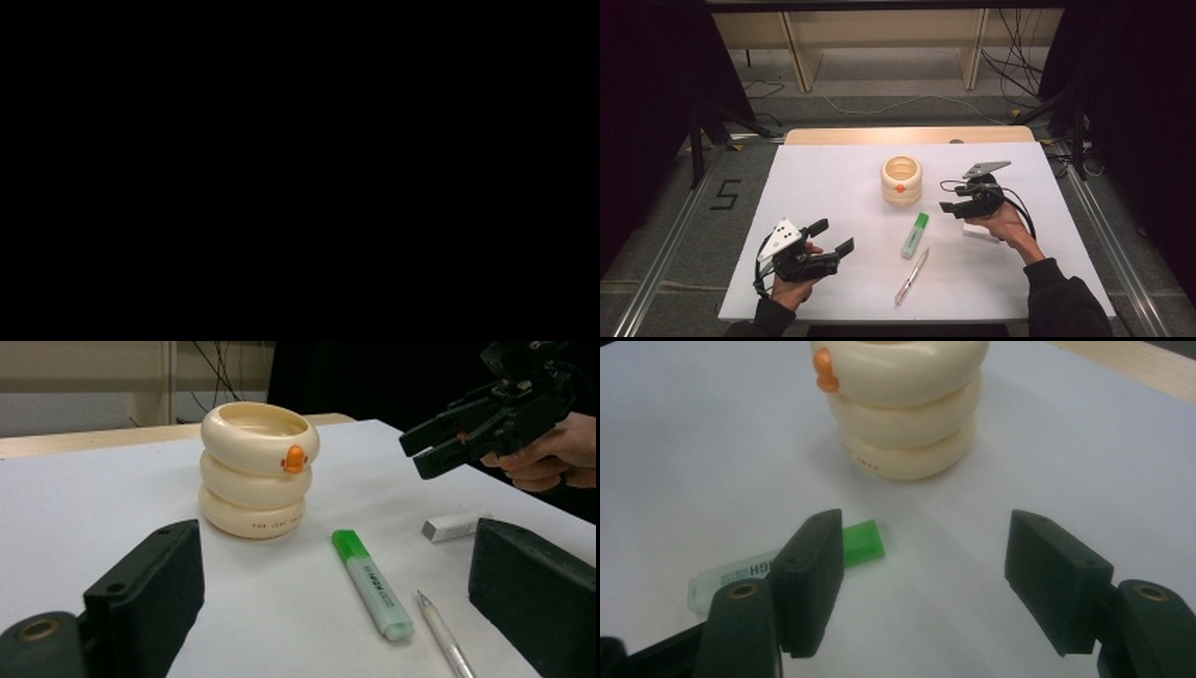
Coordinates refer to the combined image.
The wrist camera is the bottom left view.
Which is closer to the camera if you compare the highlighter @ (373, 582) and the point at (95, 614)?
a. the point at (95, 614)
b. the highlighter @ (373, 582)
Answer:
a
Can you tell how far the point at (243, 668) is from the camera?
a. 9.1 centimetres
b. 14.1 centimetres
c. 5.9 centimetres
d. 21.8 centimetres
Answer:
d
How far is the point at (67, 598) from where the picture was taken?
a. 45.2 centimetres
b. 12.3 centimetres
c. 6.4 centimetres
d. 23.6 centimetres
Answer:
d
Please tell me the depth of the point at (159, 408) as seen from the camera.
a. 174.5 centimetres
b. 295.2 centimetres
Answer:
a
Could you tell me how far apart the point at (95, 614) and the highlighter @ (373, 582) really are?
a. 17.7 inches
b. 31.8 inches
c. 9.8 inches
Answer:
c
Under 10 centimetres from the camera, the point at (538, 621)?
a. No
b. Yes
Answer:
b
